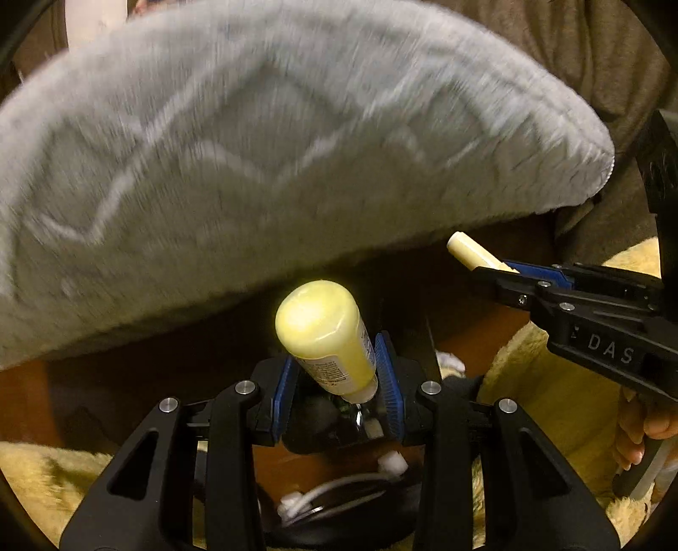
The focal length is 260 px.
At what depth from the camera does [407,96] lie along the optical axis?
0.10 m

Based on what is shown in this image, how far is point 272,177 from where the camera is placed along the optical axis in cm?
12.2

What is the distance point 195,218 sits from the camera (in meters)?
0.12

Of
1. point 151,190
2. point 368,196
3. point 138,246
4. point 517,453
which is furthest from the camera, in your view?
point 368,196

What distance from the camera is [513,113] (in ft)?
0.40

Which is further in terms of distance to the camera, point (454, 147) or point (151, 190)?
point (454, 147)

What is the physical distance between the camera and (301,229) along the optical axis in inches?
6.78

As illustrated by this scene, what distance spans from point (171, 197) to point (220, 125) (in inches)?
1.85

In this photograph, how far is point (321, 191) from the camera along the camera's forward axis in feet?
0.48

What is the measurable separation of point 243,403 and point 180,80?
0.366 feet

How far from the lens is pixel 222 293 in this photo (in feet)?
0.62

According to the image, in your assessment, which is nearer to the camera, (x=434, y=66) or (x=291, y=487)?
(x=434, y=66)

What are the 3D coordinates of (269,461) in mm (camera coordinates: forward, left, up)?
(406, 140, -373)

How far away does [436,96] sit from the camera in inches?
3.90

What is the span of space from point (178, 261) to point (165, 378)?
43.5 centimetres

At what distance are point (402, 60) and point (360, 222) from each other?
117 mm

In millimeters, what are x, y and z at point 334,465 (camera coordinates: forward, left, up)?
(407, 11, -372)

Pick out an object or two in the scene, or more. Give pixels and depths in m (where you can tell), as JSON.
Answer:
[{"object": "yellow plastic bottle", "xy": [324, 331], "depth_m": 0.086}, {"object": "dark bin", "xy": [339, 532]}, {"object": "grey fluffy blanket", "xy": [297, 148], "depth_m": 0.110}]
